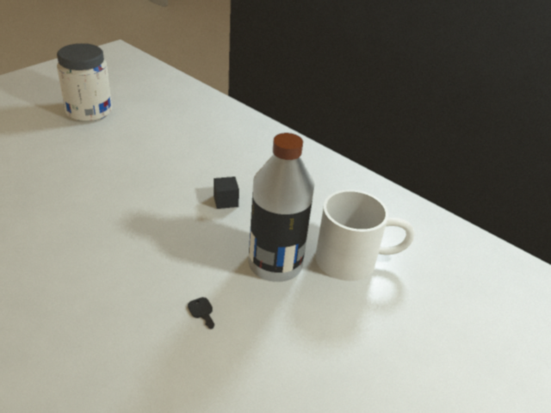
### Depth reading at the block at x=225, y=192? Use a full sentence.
The camera is separated from the block at x=225, y=192 by 708 mm.

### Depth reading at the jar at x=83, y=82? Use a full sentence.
The camera is separated from the jar at x=83, y=82 by 815 mm.

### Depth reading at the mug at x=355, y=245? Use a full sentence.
The camera is separated from the mug at x=355, y=245 by 605 mm.

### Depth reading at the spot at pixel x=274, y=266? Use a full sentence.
The camera is separated from the spot at pixel x=274, y=266 by 615 mm.

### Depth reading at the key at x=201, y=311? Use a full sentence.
The camera is separated from the key at x=201, y=311 by 586 mm.

